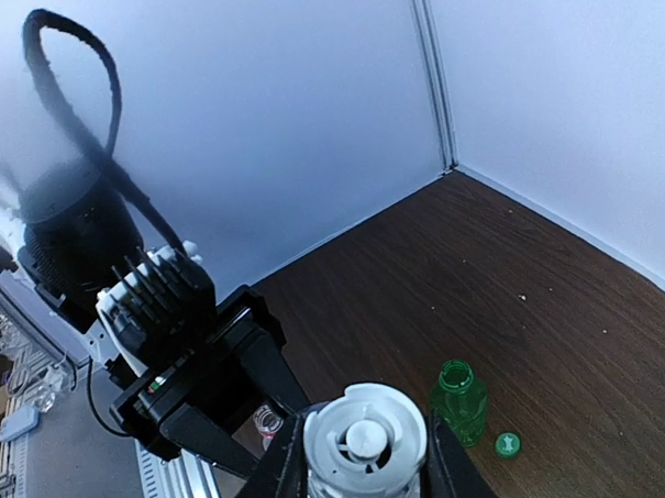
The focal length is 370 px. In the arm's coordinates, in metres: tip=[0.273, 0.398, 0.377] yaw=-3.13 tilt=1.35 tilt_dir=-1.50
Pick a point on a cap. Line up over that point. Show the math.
Cap: pixel (365, 442)
Spot straight below the gripper: (362, 436)
Error right in the image ≈ 0.004 m
Error up in the image ≈ -0.007 m
Image right, in the arm's axes = (cos(yaw), sin(yaw)) = (cos(-3.13), sin(-3.13)) = (-1.000, -0.012)
Image up, in the arm's axes = (-sin(yaw), cos(yaw)) = (0.012, -1.000)
Move = error right × image right + error up × image up = 0.004 × (-1.000, -0.012) + (-0.007) × (0.012, -1.000) = (-0.004, 0.007) m
New position = tip + move = (0.273, 0.398) + (-0.004, 0.007) = (0.269, 0.405) m
Distance to move = √((-0.004)² + 0.007²) = 0.008 m
Already lined up (within 0.02 m)? 0.008 < 0.02, so yes
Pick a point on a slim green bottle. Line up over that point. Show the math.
Slim green bottle: pixel (460, 401)
Spot straight below the gripper: (362, 436)
Error right in the image ≈ 0.037 m
Error up in the image ≈ 0.120 m
Image right, in the arm's axes = (cos(yaw), sin(yaw)) = (cos(-3.13), sin(-3.13)) = (-1.000, -0.012)
Image up, in the arm's axes = (-sin(yaw), cos(yaw)) = (0.012, -1.000)
Move = error right × image right + error up × image up = 0.037 × (-1.000, -0.012) + 0.120 × (0.012, -1.000) = (-0.036, -0.120) m
New position = tip + move = (0.273, 0.398) + (-0.036, -0.120) = (0.237, 0.278) m
Distance to move = √((-0.036)² + (-0.120)²) = 0.125 m
Already lined up (within 0.02 m)? 0.125 ≥ 0.02, so no
